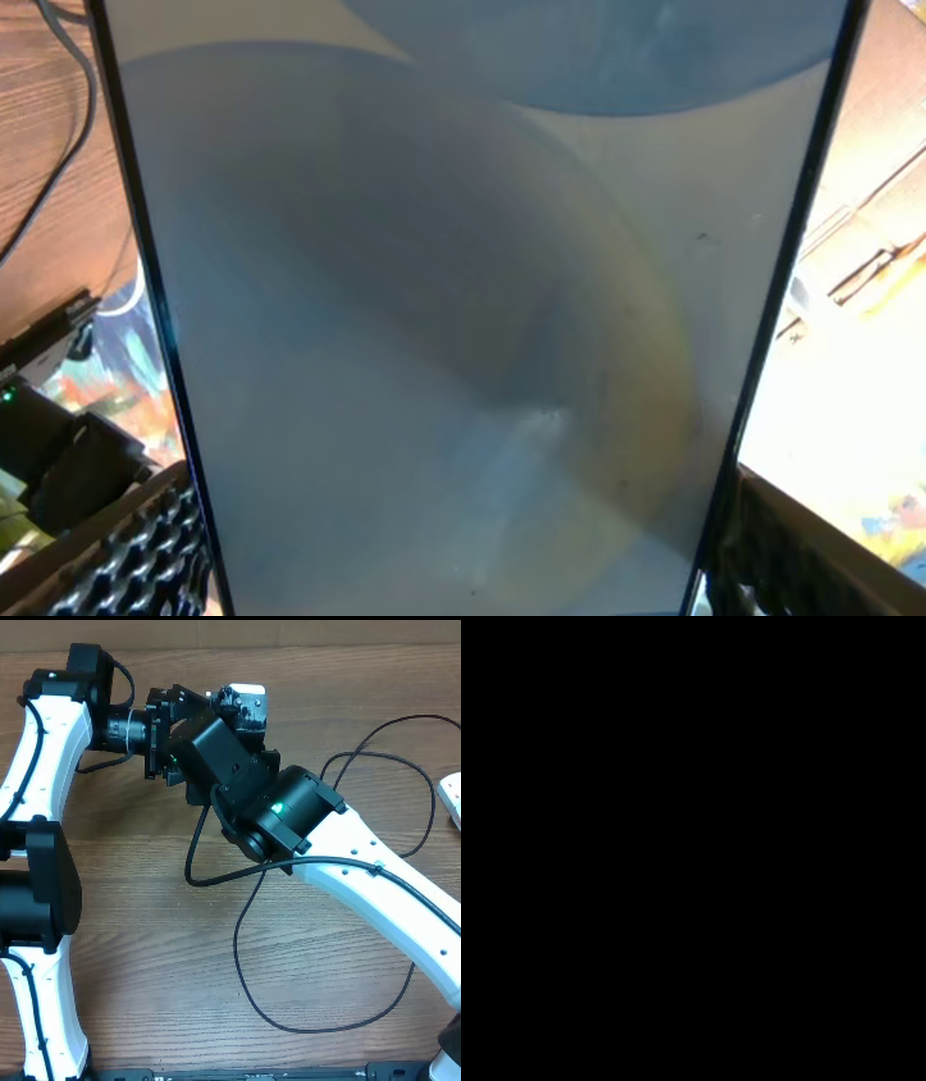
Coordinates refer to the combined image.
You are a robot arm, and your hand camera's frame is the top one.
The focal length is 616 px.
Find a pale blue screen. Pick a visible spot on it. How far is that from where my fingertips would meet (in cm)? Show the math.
Where the fingertips would meet: at (431, 495), depth ~ 9.5 cm
Pale blue screen: at (455, 277), depth ~ 7.4 cm
Ahead = object depth - fingertip depth = 7.4 - 9.5 = -2.1 cm
Right of the fingertips ~ 0.3 cm
Down from the fingertips ~ -3.4 cm
Straight-line distance = sqrt(ahead**2 + right**2 + down**2) = sqrt((-2.1)**2 + 0.3**2 + (-3.4)**2) = 4.0 cm
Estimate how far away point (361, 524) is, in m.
0.090
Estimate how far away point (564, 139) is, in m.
0.067
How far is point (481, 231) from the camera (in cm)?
7.2
